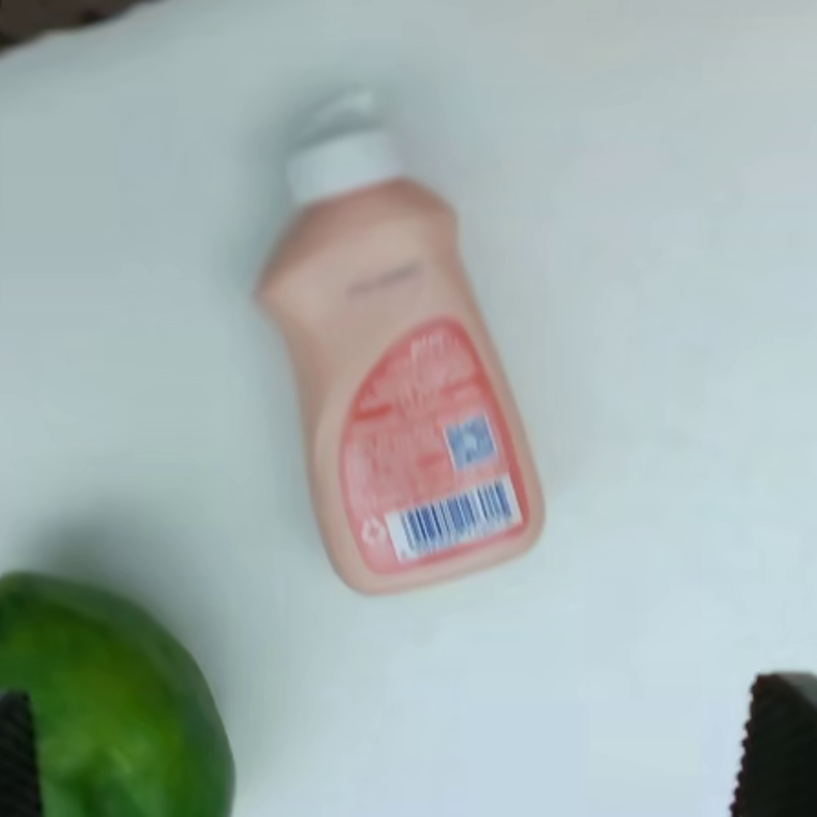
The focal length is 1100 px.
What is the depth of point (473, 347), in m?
0.247
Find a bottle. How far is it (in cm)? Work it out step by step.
Position in the image: (427, 493)
Edge pixels: (314, 118), (451, 576)
Size in the image = sqrt((451 - 314)**2 + (576 - 118)**2) = 478 px
Physical size ~ 11.2 cm
Depth = focal length * physical size / size in the image = 1100 * 11.2 / 478 = 25.8 cm
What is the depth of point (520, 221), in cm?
27.1
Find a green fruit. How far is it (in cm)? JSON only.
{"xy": [130, 737], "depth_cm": 23.0}
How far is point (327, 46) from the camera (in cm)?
26.3
